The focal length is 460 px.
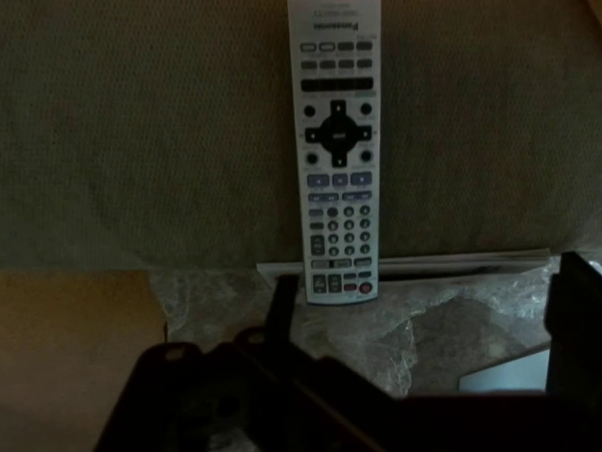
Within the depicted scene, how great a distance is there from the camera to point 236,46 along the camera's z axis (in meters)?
0.273

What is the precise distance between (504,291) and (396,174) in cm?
28.8

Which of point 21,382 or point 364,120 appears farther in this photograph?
point 21,382

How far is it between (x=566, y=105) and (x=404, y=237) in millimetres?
139

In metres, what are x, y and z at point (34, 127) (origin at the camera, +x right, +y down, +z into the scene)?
(-0.157, -0.059, 0.288)

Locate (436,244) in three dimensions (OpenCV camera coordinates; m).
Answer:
(0.102, 0.014, 0.339)

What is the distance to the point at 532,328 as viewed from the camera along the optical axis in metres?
0.542

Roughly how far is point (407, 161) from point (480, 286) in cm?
27.1

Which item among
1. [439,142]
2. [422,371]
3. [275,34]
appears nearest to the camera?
[275,34]

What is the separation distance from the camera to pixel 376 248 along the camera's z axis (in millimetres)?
308

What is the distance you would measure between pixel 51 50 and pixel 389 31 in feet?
0.638

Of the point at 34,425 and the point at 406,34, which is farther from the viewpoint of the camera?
the point at 34,425

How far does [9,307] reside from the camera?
3.747 feet

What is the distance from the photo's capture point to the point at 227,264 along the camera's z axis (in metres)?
0.357

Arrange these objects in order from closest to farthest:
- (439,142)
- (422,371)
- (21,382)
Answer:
(439,142)
(422,371)
(21,382)

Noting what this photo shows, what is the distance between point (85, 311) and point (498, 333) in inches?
38.75

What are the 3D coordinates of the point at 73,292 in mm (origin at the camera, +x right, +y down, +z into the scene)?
(-535, 157, 1141)

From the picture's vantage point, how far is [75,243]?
1.097ft

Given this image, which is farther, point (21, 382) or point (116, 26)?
point (21, 382)

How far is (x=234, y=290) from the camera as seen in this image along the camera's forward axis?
51.2 centimetres

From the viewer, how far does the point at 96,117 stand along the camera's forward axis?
0.286 meters

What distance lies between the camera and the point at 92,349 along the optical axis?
120.9cm

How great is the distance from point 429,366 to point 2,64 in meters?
0.509
